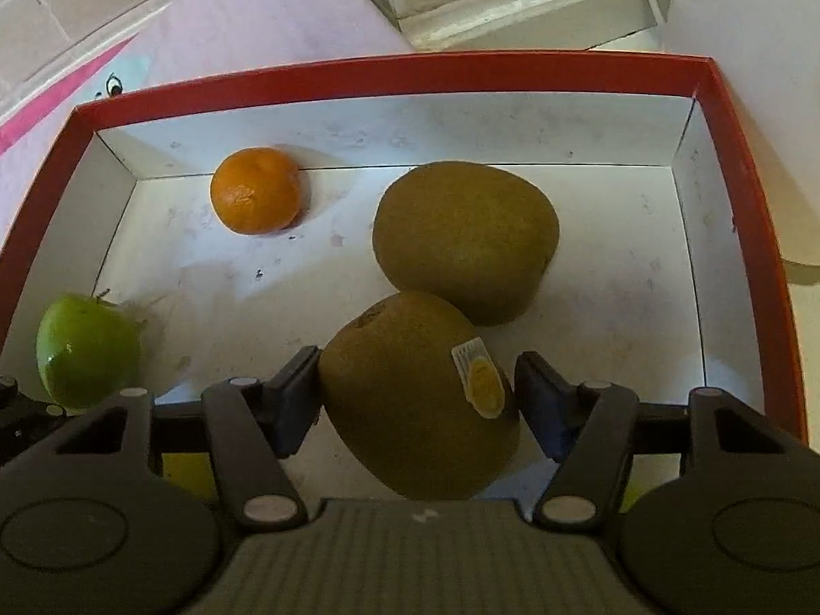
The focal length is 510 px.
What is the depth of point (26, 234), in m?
0.19
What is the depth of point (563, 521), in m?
0.05
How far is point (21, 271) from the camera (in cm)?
18.8
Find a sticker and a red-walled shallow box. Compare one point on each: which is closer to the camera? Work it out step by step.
Sticker: at (482, 384), depth ≈ 11.7 cm
Red-walled shallow box: at (664, 294), depth ≈ 19.2 cm
Compare the depths: 11.7 < 19.2
Closer to the camera: sticker
